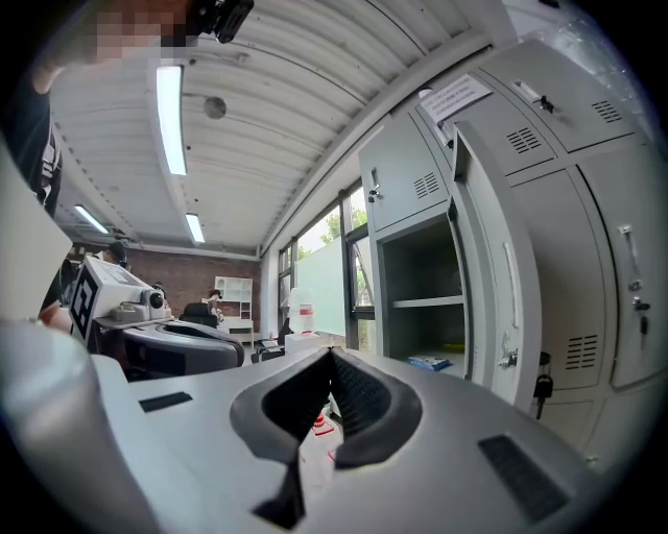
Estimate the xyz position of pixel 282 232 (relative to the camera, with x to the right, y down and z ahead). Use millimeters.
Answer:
(-1078, -793, 3162)

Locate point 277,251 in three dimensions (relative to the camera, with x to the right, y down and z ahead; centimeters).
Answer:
(-146.9, -46.7, 393.3)

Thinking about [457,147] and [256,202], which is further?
[256,202]

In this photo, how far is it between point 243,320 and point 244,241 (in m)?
2.154

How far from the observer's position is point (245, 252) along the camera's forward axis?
4149 millimetres

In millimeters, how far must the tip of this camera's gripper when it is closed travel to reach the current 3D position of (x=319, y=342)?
1594

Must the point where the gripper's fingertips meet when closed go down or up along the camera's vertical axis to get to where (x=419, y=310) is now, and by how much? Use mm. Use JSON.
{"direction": "down", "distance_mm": 132}

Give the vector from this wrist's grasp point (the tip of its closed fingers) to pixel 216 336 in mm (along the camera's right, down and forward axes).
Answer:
(-99, 7, 11)

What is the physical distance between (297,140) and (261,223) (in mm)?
2143

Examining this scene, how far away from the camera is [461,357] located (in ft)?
1.316

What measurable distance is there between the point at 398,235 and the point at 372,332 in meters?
1.225

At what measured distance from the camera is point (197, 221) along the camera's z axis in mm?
2099

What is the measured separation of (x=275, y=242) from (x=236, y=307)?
2078 mm

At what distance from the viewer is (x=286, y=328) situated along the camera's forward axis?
6.959 ft

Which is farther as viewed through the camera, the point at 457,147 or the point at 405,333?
the point at 405,333

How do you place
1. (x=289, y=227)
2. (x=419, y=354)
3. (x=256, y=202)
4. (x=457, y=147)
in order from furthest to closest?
(x=289, y=227) → (x=256, y=202) → (x=419, y=354) → (x=457, y=147)

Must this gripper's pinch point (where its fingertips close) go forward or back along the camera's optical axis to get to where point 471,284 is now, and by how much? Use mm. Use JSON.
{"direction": "forward", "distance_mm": 173}

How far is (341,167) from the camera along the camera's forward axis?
5.270ft

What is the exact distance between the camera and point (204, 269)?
353.1 centimetres

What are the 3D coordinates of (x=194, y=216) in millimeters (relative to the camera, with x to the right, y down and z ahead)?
(-2197, -847, 1941)

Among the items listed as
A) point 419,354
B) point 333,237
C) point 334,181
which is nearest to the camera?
point 419,354

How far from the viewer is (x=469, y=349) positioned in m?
0.260

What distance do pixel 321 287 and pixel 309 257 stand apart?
0.676 metres

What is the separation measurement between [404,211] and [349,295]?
1.254 metres

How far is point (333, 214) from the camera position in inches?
86.39

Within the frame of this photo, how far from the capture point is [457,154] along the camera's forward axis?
16.2 cm

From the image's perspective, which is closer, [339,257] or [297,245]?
[339,257]
